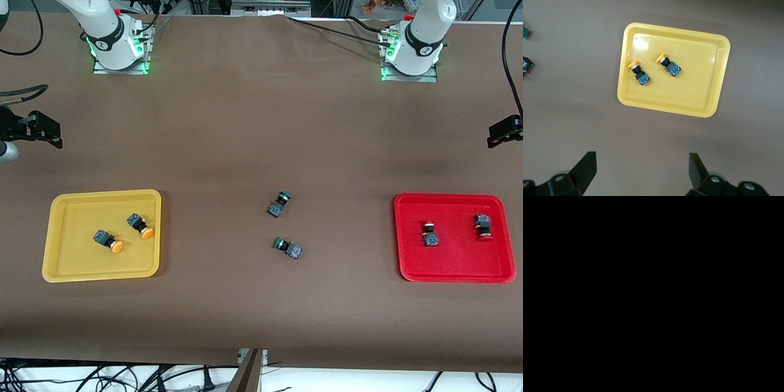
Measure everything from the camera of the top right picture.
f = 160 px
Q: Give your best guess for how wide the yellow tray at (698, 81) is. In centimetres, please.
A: ~34.1 cm
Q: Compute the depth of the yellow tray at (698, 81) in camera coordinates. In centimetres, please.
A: ~53.7 cm
